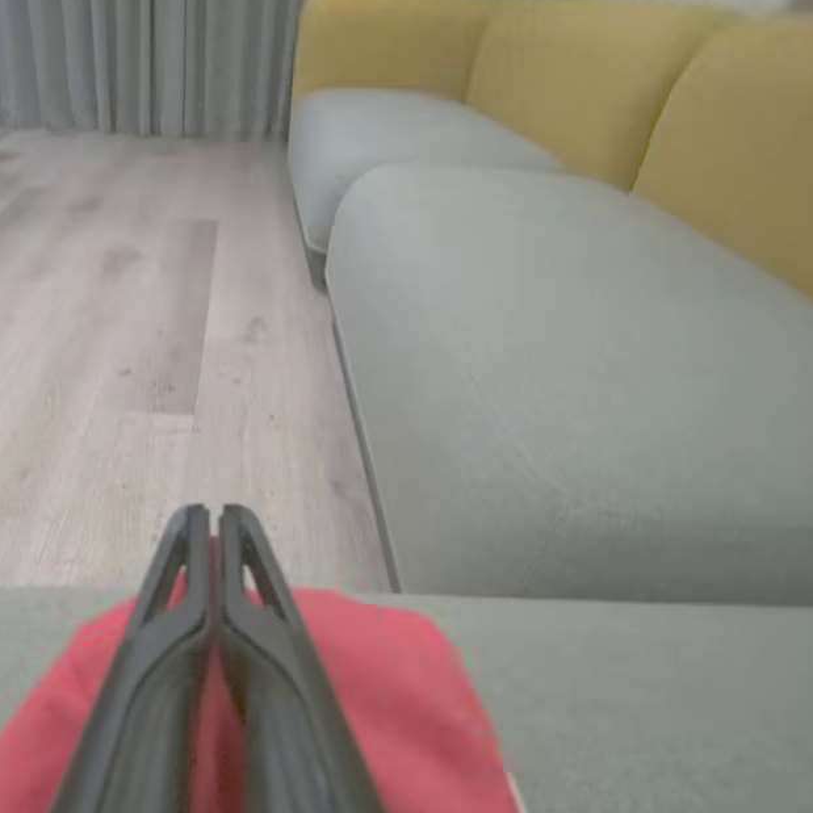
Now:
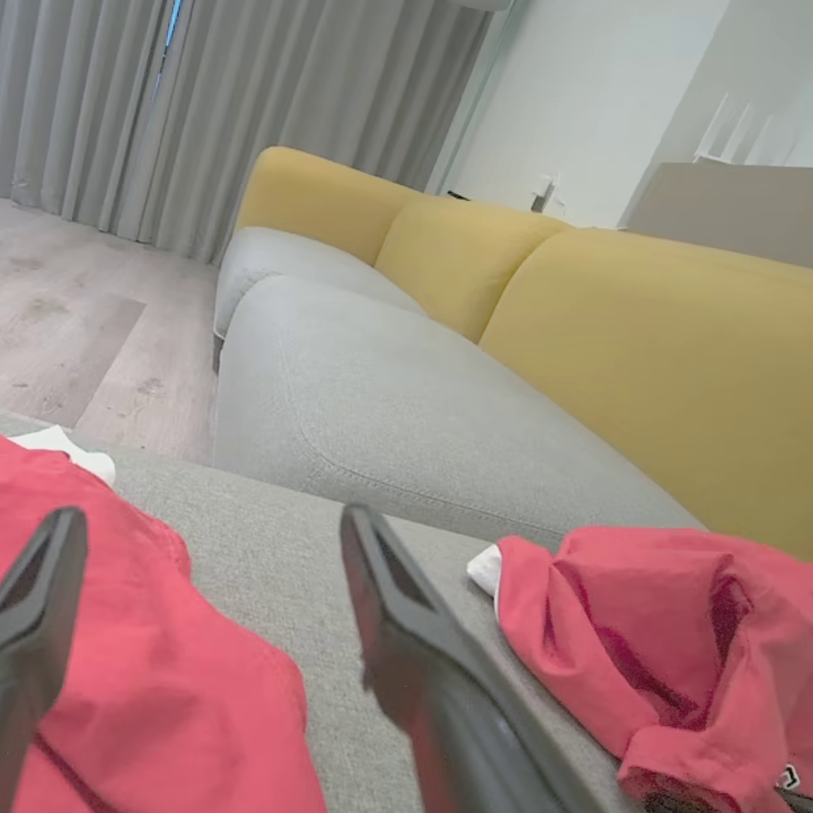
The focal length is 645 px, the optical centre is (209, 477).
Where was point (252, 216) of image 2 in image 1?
[311, 77]
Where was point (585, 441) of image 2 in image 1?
out of view
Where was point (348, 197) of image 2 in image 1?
[422, 25]
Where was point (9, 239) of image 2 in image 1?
[58, 180]
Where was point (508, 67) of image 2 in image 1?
out of view
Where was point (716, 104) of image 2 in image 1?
out of view
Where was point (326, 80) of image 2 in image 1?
out of view
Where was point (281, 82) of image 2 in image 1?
out of view
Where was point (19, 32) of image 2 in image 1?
out of view
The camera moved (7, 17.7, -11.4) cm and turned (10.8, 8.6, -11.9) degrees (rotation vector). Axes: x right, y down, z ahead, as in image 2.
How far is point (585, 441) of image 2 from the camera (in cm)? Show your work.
Match in image 1: out of view, so can't triangulate
Depth ≈ 87.5 cm
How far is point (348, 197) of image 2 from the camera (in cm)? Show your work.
Match in image 1: (422, 25)
Lens distortion: too large to triangulate
Depth ≈ 257.9 cm
